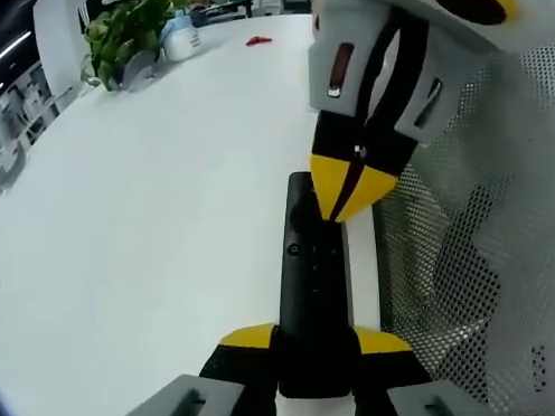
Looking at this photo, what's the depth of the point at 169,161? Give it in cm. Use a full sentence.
The point at 169,161 has a depth from the camera of 24.4 centimetres.

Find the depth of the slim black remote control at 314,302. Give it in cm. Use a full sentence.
In this image, the depth of the slim black remote control at 314,302 is roughly 12.8 centimetres.

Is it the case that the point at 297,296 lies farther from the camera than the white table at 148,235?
Nope.

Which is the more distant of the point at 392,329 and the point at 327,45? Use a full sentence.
Between the point at 392,329 and the point at 327,45, the more distant from the lens is the point at 392,329.

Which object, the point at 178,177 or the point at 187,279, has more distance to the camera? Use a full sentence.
Of the point at 178,177 and the point at 187,279, the more remote from the camera is the point at 178,177.

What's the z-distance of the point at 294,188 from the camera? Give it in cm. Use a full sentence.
The camera sees the point at 294,188 at a depth of 18.3 centimetres.

